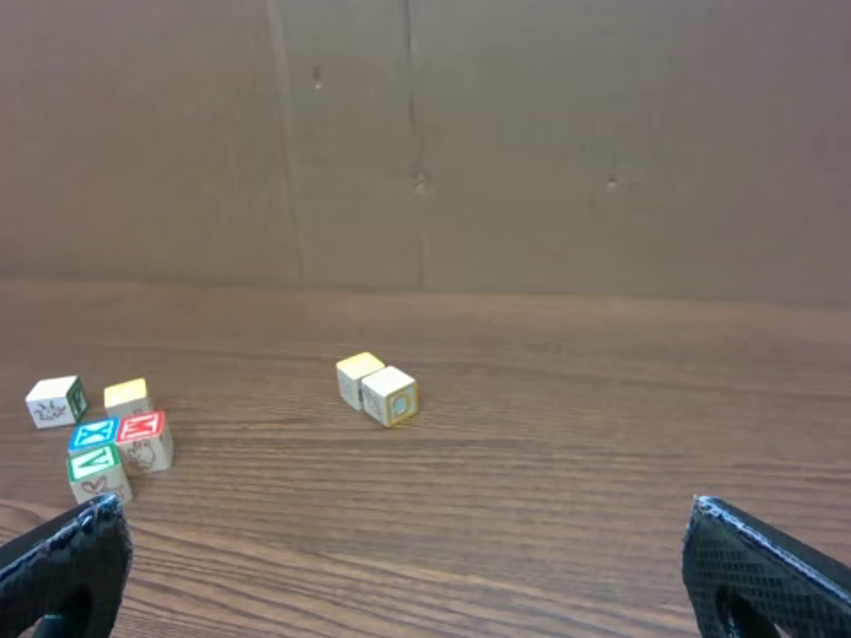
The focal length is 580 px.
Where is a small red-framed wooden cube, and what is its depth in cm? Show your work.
Location: (146, 445)
Endpoints: (138, 414), (150, 472)
Span in pixels = √((150 − 138)² + (472 − 414)²) = 59 px
Actual span ≈ 4.1 cm
Distance = focal length × actual span ÷ span in pixels = 580 × 4.1 ÷ 59 = 40.3 cm
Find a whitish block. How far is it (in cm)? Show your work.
Location: (390, 389)
Endpoints: (390, 367), (390, 426)
Span in pixels = 426 − 367 = 59 px
Actual span ≈ 4.4 cm
Distance = focal length × actual span ÷ span in pixels = 580 × 4.4 ÷ 59 = 43.3 cm
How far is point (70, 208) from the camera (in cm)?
76.2
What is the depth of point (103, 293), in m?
0.733
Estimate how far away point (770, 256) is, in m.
0.551
